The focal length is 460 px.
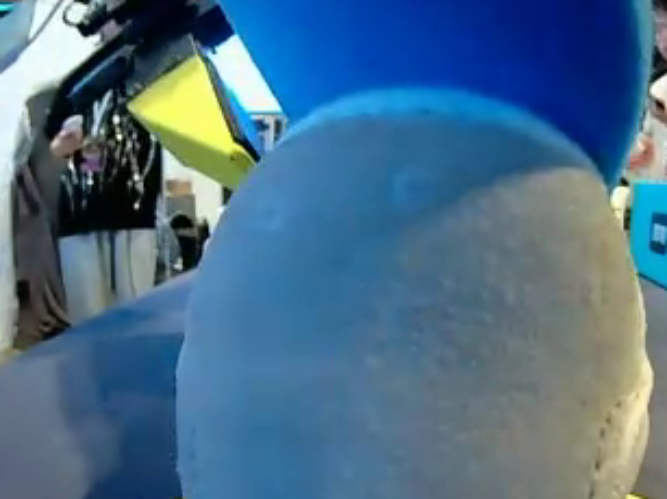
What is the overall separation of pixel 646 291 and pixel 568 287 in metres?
0.548

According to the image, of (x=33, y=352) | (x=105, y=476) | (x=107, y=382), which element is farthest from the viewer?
(x=33, y=352)

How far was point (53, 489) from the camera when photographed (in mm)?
153

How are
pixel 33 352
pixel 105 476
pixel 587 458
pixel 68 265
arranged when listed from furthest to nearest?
pixel 68 265 > pixel 33 352 > pixel 105 476 > pixel 587 458

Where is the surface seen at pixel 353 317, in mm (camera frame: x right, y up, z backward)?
(2, -7, -48)

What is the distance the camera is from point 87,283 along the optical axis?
1342 millimetres

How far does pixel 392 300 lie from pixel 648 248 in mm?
645

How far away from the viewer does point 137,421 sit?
8.49 inches

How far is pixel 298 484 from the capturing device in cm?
4.6

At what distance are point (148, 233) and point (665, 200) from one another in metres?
1.431

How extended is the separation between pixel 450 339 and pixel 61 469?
20.7cm

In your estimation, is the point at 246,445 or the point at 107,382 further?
the point at 107,382

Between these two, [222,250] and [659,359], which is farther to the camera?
[659,359]

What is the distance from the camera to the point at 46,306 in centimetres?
247.6

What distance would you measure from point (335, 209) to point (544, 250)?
24 mm

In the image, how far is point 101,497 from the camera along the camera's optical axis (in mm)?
151

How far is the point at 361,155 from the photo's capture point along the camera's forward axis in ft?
0.170

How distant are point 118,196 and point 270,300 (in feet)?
4.784

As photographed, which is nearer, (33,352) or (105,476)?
(105,476)

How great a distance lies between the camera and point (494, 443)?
0.043m

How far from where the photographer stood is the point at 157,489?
6.28 inches

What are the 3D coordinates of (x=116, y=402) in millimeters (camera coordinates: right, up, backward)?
(-132, -83, -238)

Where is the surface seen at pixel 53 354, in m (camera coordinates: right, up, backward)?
(-0.230, -0.073, -0.313)
